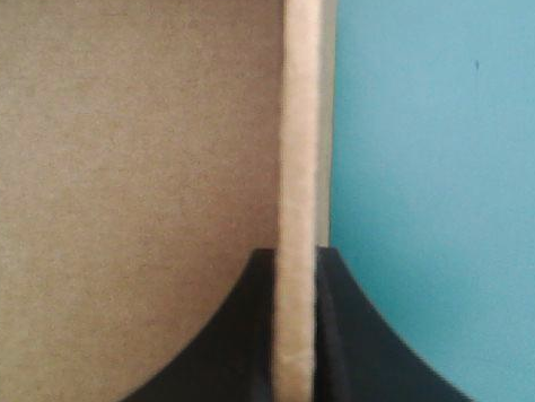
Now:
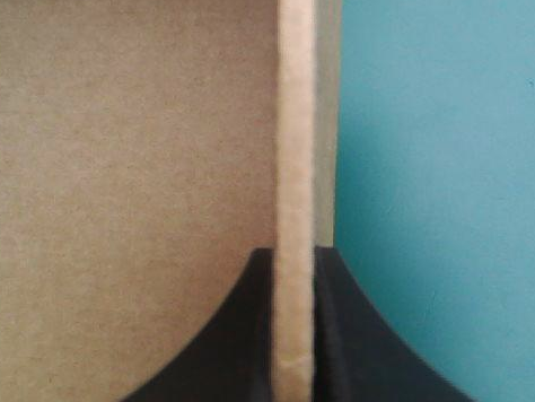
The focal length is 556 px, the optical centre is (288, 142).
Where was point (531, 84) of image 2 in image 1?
[452, 62]
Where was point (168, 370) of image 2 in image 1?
on the gripper
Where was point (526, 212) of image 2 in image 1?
[414, 244]
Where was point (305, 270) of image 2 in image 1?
moved
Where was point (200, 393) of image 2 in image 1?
on the gripper
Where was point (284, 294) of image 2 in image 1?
moved
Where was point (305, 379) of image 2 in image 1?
moved
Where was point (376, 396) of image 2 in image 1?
on the gripper
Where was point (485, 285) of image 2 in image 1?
hidden
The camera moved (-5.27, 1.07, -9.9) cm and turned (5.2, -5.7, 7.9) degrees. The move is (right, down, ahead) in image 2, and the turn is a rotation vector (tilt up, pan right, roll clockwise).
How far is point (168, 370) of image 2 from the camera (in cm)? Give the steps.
Match in image 1: it moves with the camera, so can't triangulate
Depth ≈ 7.4 cm
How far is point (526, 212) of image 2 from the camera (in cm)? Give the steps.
Match in image 1: (414, 244)
Lens distortion: small
With the camera's turn undone = (414, 244) rotated by (-5.2, 5.7, -7.9) degrees = (494, 278)
Shift in y = 278 − 212 = 66 px
Pixels from centre = 278 − 142 = 136 px
Depth = (focal length × move down − pixels from centre × move ahead) / shift = (556 × 1.07 − 136 × (-9.9)) / 66 = (594.92 − (-1346.4)) / 66 = 1941.32 / 66 = 29.4 cm
